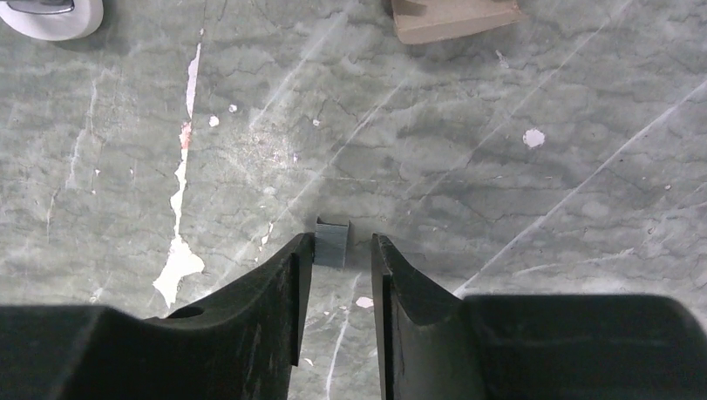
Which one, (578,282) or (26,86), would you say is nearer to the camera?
(26,86)

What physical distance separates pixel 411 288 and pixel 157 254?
119 mm

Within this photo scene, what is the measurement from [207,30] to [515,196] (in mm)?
121

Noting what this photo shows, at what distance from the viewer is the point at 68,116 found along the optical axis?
134 mm

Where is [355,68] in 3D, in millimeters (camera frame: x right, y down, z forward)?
(1, -43, 123)

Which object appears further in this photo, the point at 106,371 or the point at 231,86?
the point at 231,86

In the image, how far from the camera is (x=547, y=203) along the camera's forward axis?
0.142 meters

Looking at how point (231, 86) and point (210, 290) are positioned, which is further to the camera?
point (210, 290)

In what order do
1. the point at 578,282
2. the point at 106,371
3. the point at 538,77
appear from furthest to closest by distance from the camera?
1. the point at 578,282
2. the point at 538,77
3. the point at 106,371

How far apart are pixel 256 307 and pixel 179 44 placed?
92 millimetres

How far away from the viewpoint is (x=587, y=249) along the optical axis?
15.0 cm

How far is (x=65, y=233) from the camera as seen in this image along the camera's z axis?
15.6 cm

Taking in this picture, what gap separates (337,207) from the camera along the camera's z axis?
0.146 m

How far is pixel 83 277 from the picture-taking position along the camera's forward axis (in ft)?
0.546

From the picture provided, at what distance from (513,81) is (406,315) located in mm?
92

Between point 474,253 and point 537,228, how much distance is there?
0.084ft

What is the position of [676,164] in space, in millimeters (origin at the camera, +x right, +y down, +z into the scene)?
(115, -13, 133)

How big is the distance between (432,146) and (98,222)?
0.136 m

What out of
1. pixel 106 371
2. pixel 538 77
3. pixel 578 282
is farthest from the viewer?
pixel 578 282

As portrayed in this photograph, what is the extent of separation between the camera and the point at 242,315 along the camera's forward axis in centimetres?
7.2

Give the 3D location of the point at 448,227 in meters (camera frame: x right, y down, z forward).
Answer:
(0.037, 0.011, 0.148)

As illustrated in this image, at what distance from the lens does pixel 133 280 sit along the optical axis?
0.544ft

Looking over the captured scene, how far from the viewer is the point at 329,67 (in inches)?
4.84
